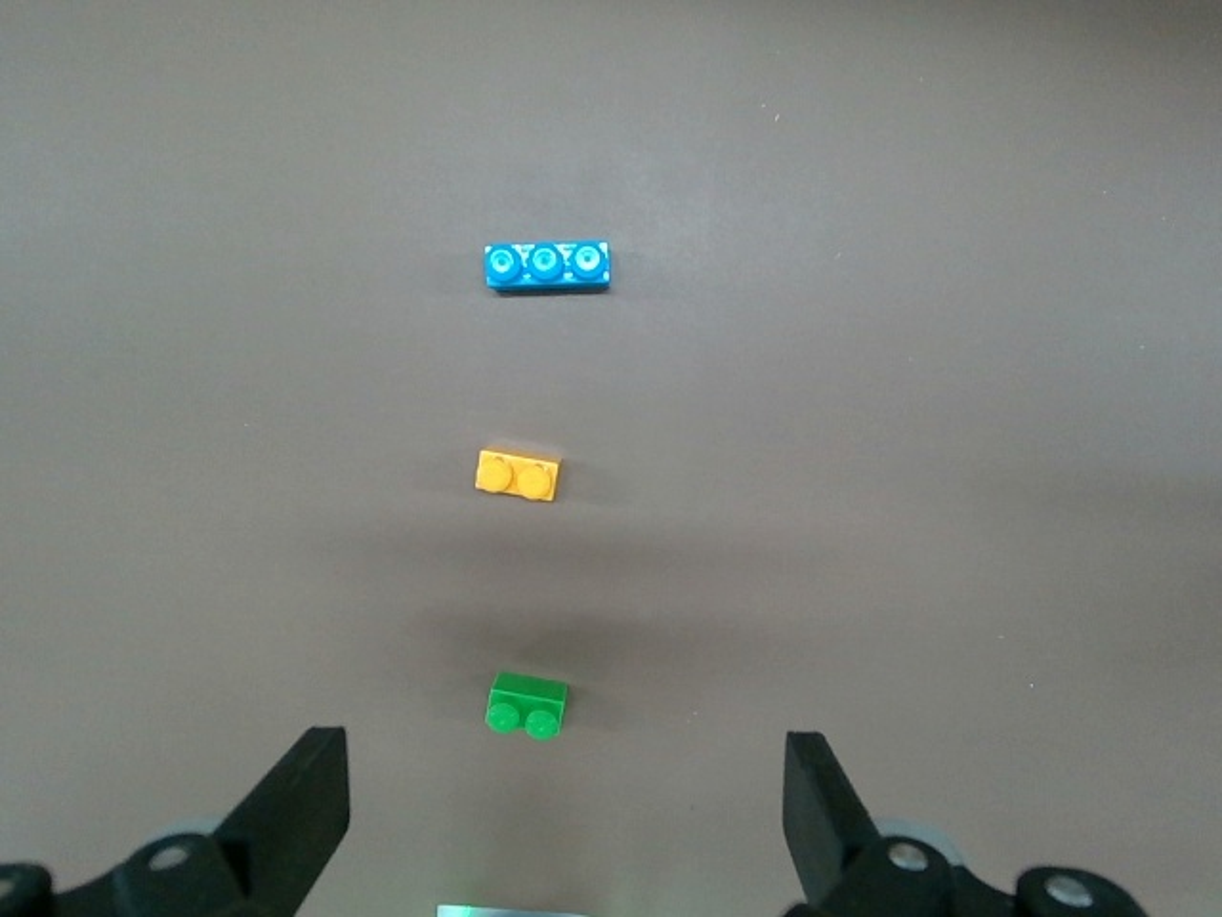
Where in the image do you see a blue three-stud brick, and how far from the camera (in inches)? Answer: (547,262), 21.8 inches
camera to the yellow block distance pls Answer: about 22.8 inches
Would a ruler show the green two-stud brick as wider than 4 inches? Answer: no
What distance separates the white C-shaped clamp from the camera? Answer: This image doesn't seem to have a white C-shaped clamp in it.
